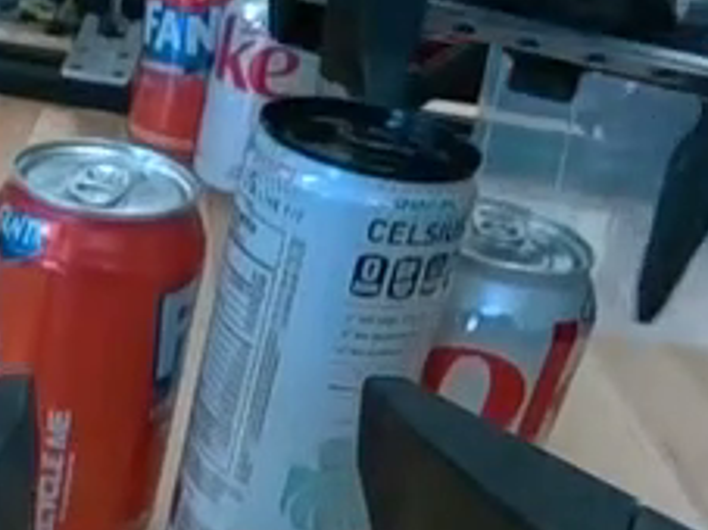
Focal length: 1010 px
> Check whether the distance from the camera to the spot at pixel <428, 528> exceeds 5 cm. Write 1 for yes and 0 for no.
1
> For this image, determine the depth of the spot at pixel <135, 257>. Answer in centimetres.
26 cm.
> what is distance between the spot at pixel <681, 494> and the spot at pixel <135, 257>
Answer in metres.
0.27 m.
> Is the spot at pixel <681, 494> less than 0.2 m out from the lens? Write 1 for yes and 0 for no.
0
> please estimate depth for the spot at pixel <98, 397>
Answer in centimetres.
28 cm.
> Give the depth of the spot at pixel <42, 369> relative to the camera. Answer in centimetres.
27 cm.
